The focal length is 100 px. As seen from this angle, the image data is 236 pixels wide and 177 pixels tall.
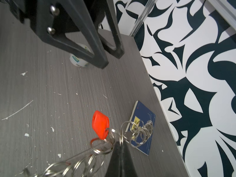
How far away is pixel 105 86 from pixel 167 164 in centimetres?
43.7

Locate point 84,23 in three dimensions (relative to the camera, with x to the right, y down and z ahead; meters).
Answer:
(-0.031, -0.057, 0.094)

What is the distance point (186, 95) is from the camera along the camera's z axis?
488 millimetres

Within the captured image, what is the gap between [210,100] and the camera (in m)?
0.411

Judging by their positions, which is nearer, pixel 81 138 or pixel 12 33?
pixel 81 138

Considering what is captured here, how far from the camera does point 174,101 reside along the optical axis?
54.0 centimetres

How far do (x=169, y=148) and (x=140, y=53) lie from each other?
57.1 cm

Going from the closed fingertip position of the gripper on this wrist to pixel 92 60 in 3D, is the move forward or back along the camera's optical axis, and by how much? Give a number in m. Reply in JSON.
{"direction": "forward", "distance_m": 0.021}

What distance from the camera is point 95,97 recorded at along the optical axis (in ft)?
1.389

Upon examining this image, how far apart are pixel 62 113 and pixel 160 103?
0.529m

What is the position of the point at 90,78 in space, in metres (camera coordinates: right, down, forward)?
(-0.124, -0.043, 0.452)

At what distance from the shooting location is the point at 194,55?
1.494ft

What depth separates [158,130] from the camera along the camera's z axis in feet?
1.615

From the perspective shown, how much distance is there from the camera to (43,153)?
0.285 m

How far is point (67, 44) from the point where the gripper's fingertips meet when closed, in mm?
116

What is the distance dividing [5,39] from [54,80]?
21.7 cm

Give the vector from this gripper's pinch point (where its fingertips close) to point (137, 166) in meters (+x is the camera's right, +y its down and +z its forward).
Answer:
(0.072, 0.229, 0.284)

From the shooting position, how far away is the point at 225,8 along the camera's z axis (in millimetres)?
344

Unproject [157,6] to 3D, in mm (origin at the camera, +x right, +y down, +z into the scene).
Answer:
(244, -475, 605)

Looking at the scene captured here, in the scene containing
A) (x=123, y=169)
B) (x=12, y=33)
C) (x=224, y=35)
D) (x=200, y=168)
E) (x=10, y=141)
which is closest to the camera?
(x=123, y=169)

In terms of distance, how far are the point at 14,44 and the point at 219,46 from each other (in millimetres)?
781

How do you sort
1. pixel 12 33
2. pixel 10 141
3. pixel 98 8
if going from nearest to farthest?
1. pixel 98 8
2. pixel 10 141
3. pixel 12 33

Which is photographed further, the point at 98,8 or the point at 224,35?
the point at 224,35

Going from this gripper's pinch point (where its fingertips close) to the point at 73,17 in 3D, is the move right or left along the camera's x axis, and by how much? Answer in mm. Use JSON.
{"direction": "left", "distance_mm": 42}

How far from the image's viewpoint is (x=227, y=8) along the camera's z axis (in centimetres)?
33.8

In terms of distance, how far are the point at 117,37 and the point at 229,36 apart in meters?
0.481

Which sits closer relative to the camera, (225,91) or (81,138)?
(81,138)
